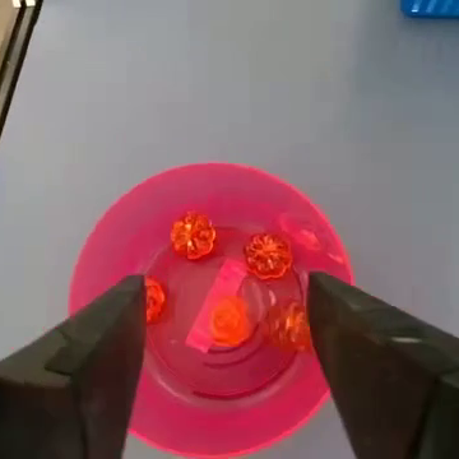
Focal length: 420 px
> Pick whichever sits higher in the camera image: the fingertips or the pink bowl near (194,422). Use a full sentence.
The fingertips are higher in the camera image.
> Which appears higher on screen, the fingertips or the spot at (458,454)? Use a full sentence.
In the picture, the fingertips appear higher than the spot at (458,454).
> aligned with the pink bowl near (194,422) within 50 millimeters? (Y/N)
N
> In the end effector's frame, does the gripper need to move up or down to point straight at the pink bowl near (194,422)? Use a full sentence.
In the gripper frame, pointing straight at the pink bowl near (194,422) requires the gripper to move down.
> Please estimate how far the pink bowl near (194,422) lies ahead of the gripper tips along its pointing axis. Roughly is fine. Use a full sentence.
In the gripper's forward direction, the gap from the tips to the pink bowl near (194,422) measures 0.04 meters.
